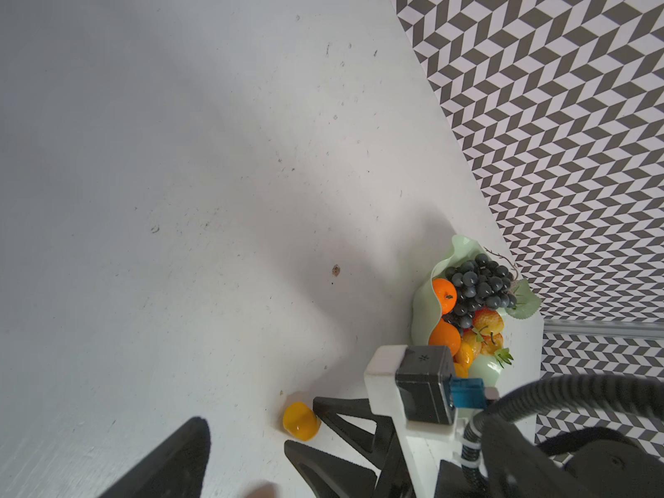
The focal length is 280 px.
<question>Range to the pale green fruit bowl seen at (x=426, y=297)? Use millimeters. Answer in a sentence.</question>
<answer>The pale green fruit bowl seen at (x=426, y=297) appears at a camera distance of 333 mm.</answer>
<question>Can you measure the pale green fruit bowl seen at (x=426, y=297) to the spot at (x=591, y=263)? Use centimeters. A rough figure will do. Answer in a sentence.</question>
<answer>The straight-line distance between the pale green fruit bowl seen at (x=426, y=297) and the spot at (x=591, y=263) is 57 cm.</answer>
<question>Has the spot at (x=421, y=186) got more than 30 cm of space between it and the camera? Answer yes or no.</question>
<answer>Yes.</answer>
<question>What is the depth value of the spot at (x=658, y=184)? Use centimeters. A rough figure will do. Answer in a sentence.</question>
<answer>The spot at (x=658, y=184) sits 47 cm from the camera.</answer>
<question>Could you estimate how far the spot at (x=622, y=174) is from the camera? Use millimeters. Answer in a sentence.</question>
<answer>The spot at (x=622, y=174) has a depth from the camera of 485 mm.</answer>
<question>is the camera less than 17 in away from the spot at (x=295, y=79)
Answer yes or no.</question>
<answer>Yes.</answer>
